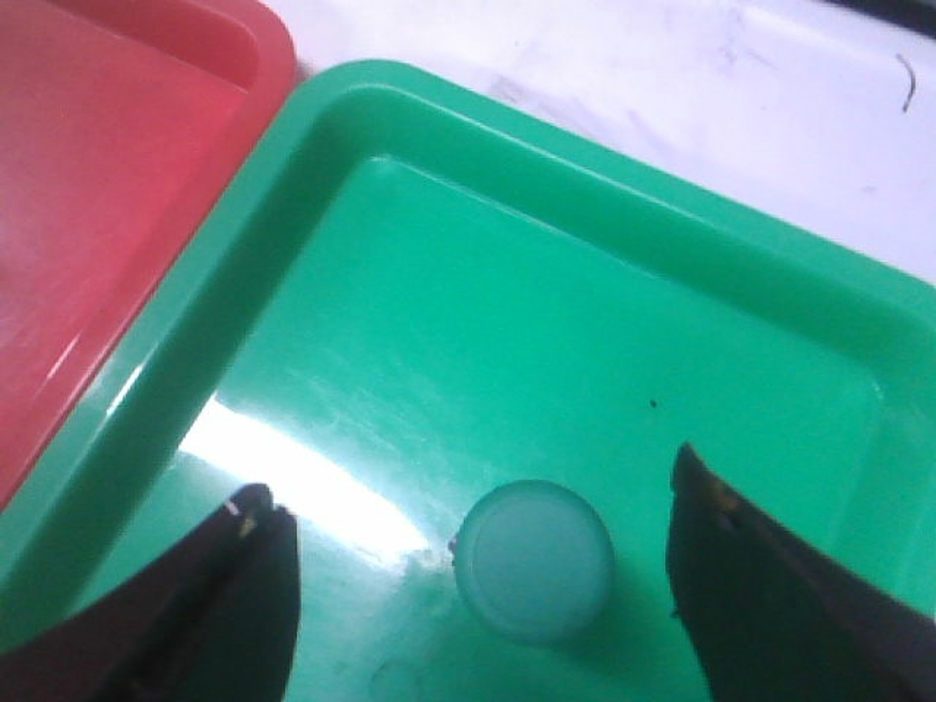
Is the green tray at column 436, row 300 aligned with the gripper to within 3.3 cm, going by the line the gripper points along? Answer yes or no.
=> Yes.
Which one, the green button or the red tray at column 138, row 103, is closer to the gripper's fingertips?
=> The green button.
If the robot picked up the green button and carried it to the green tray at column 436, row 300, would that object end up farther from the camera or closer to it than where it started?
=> Farther.
